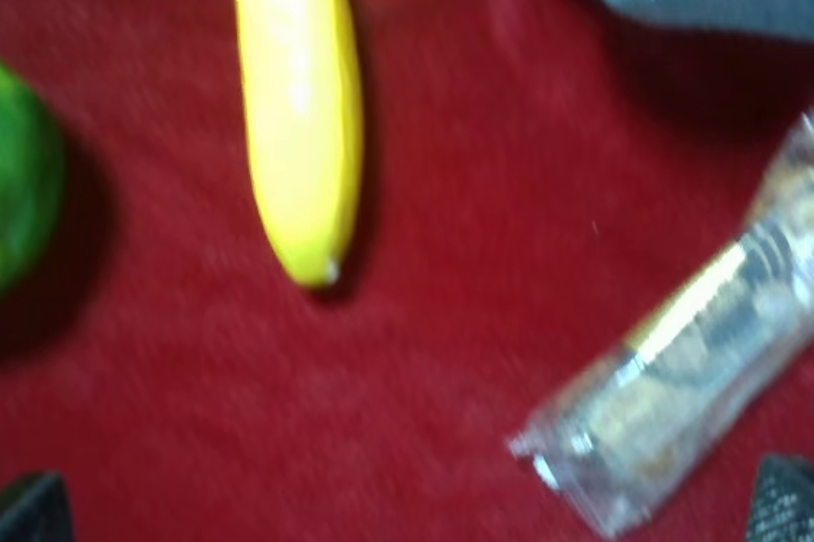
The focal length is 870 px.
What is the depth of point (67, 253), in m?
0.290
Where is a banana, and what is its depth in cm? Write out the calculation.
Position in the image: (295, 38)
Endpoints: (246, 123), (362, 112)
Size in pixels = √((362 − 246)² + (123 − 112)²) = 117 px
Real size ≈ 3.5 cm
Distance from the camera = focal length × real size / size in pixels = 870 × 3.5 / 117 = 26.0 cm
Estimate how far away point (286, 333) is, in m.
0.291
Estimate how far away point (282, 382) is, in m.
0.293
